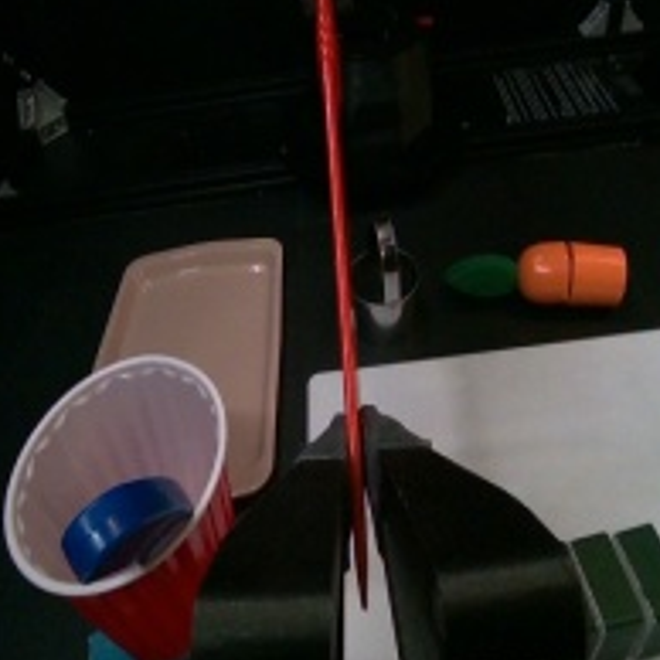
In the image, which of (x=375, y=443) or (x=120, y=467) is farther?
(x=120, y=467)

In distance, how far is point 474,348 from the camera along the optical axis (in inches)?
15.77

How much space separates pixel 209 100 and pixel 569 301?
1.569ft

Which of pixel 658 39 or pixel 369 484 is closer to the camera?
pixel 369 484

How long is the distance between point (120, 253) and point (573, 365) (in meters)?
0.41

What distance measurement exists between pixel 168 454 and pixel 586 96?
571mm

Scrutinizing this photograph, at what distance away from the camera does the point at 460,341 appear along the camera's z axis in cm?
40.6

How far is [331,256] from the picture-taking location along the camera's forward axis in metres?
0.48

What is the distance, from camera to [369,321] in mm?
412

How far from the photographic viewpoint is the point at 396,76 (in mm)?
548

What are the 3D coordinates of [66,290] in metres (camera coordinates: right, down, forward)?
(-0.243, -0.027, 0.488)

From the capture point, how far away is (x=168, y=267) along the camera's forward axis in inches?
19.07

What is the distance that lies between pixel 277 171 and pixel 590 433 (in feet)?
1.21

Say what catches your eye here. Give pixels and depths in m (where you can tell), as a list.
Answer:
- red cup (130, 474)
- knife (338, 185)
- pink tray (202, 307): 0.453 m
- orange toy food (556, 263): 0.397 m

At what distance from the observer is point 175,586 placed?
22.2 centimetres

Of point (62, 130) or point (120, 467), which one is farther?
point (62, 130)

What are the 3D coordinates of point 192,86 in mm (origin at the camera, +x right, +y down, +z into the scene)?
(-181, -239, 700)

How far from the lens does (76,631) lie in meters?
0.29
